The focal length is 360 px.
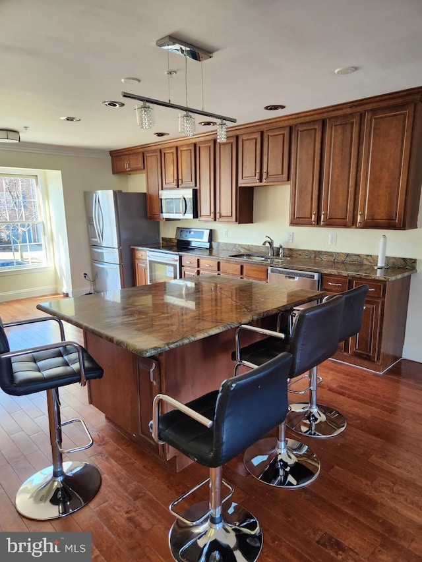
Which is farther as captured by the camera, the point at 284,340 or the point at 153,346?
the point at 284,340

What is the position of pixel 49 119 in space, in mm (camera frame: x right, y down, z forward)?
(-1680, -1677, 3787)

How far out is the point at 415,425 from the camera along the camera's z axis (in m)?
2.54

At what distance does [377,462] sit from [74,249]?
5.30 meters

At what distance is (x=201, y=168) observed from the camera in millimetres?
4746

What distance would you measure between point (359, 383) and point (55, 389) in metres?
2.48

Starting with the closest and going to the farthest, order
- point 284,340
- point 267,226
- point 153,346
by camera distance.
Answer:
point 153,346
point 284,340
point 267,226

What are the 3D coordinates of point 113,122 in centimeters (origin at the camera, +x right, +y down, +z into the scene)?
(-105, -170, 391)

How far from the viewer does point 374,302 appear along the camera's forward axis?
317cm

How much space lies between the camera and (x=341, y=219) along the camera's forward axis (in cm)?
349

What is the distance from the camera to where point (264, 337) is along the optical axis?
2.58m

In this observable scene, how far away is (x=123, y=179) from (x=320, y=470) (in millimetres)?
5677

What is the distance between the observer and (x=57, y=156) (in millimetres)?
5629

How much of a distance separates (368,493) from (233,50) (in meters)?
2.56

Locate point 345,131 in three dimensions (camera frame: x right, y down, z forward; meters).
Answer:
(1.23, -1.37, 3.33)

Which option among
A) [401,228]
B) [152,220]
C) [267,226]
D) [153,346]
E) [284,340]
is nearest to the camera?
[153,346]

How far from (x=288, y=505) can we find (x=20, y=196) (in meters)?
6.07

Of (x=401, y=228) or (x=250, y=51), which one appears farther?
(x=401, y=228)

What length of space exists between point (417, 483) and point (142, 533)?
1.48m

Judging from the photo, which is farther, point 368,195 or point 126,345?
point 368,195

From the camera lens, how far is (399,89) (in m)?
2.87

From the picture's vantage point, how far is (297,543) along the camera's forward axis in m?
1.63

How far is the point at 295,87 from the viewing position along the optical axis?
278 cm
